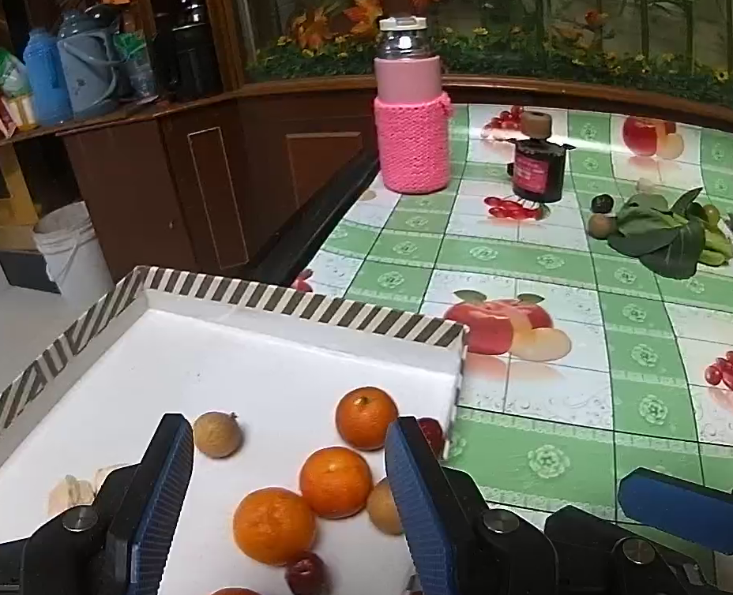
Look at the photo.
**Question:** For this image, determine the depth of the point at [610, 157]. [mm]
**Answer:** 564 millimetres

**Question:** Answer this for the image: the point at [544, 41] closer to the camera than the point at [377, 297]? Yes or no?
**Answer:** no

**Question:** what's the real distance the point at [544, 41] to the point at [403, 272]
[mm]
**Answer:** 1137 millimetres

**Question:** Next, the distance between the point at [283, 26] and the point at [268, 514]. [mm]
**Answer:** 1443 millimetres

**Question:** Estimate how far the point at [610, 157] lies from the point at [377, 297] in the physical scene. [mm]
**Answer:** 415 millimetres

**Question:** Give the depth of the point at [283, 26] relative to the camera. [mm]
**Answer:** 1286 millimetres

